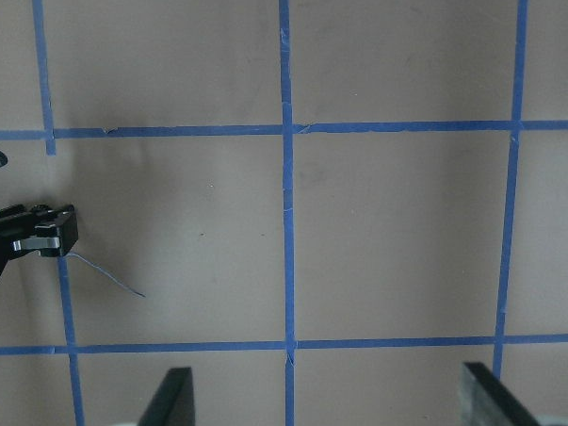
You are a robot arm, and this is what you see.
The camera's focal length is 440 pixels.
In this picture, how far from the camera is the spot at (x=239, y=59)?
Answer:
0.442 m
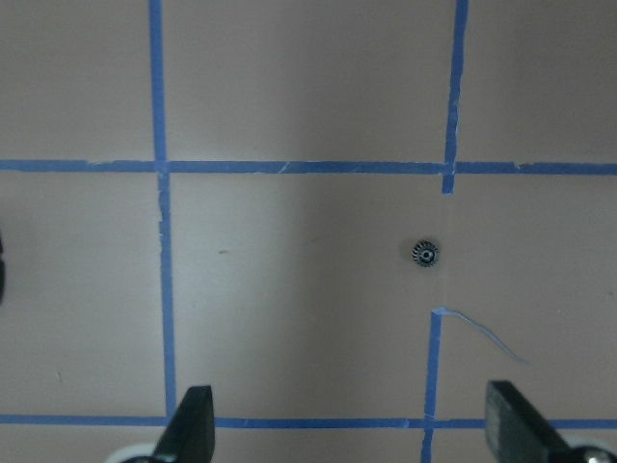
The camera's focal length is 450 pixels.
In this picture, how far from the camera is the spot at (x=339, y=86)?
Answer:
0.366 m
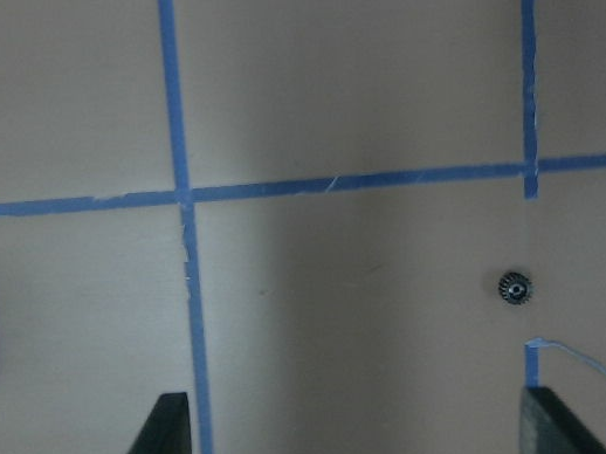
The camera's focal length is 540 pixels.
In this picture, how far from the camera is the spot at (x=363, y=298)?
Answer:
0.392 m
